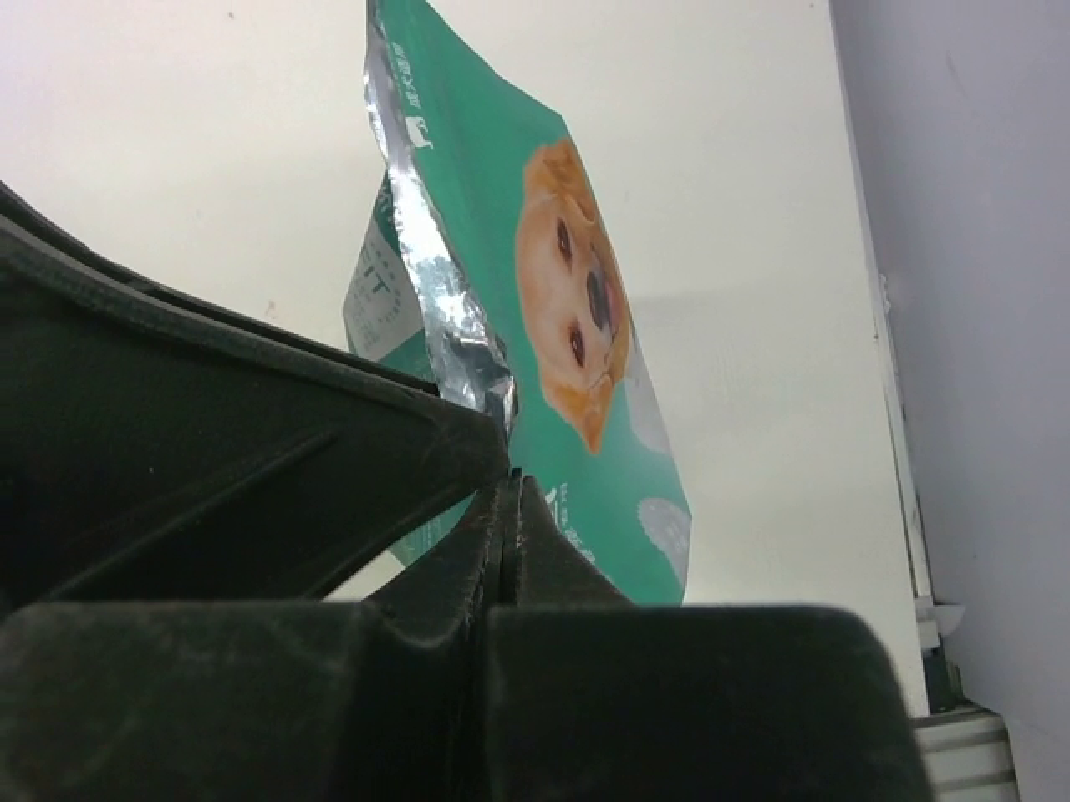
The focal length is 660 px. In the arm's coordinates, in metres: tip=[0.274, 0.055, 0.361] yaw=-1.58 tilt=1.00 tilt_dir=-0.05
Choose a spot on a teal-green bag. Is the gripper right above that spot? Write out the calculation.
Teal-green bag: pixel (473, 174)
Going straight down, the gripper lands at: (503, 490)
Error right in the image ≈ -0.010 m
Error up in the image ≈ 0.084 m
Image right, in the arm's axes = (cos(yaw), sin(yaw)) = (cos(-1.58), sin(-1.58)) = (-0.009, -1.000)
Image up, in the arm's axes = (-sin(yaw), cos(yaw)) = (1.000, -0.009)
Move = error right × image right + error up × image up = -0.010 × (-0.009, -1.000) + 0.084 × (1.000, -0.009) = (0.084, 0.009) m
Target = tip + move = (0.274, 0.055) + (0.084, 0.009) = (0.358, 0.064) m
Distance to move = √(0.084² + 0.009²) = 0.084 m
Lined up (within 0.02 m)? 0.084 ≥ 0.02, so no
